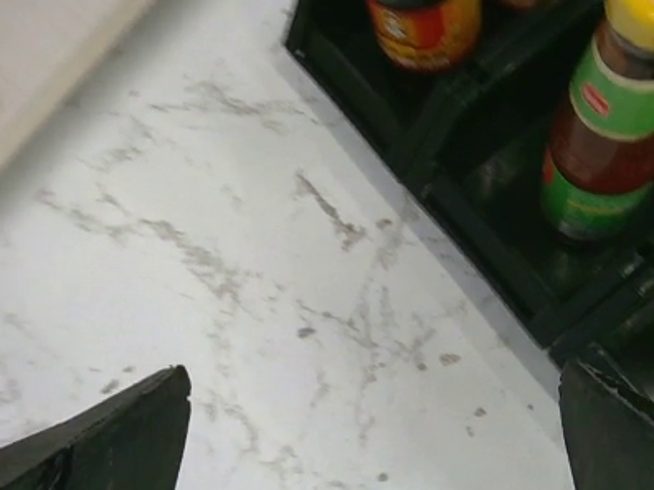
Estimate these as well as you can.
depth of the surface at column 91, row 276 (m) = 0.429
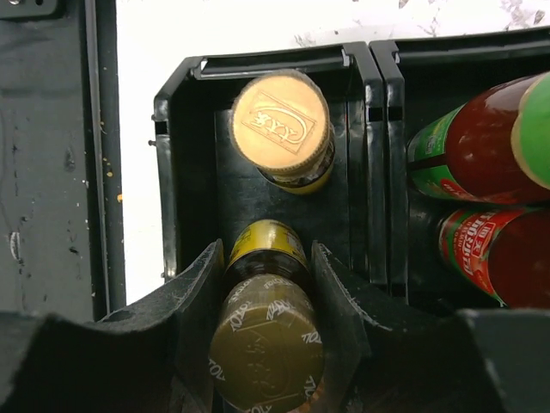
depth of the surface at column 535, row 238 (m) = 0.137
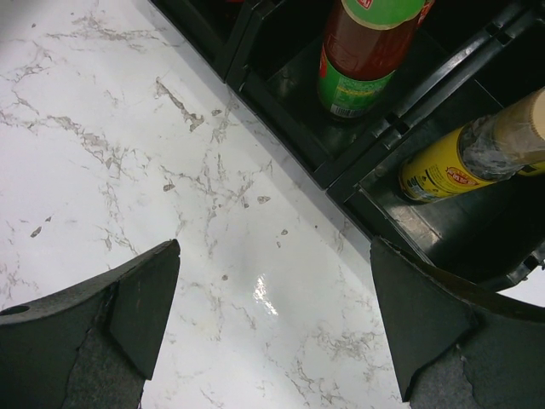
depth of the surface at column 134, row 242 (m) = 0.293
